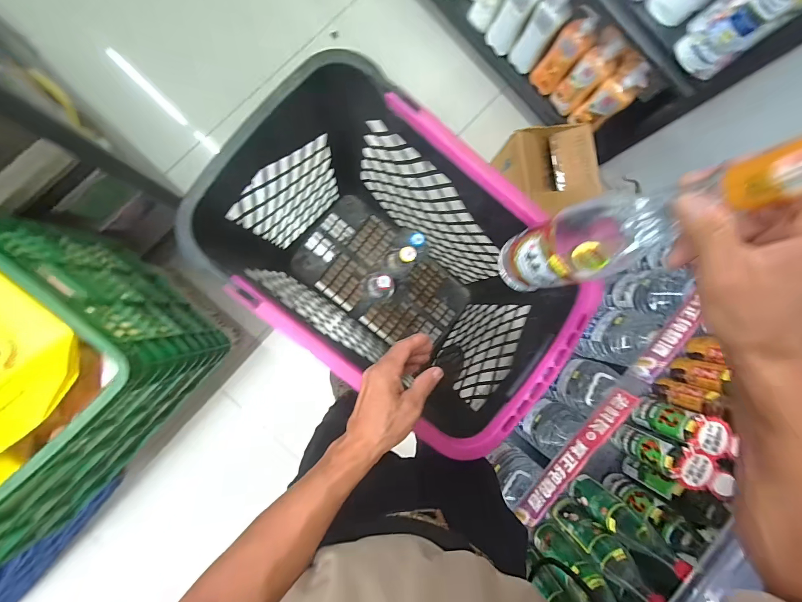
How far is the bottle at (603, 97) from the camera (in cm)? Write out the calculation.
Edges: (572, 123), (644, 59)
True size ~ 28.9 cm
Apparent size = sqrt((644 - 572)**2 + (123 - 59)**2) = 96 px
Focal length ~ 340 px
Distance = focal length * true size / apparent size = 340 * 28.9 / 96 = 102.4 cm
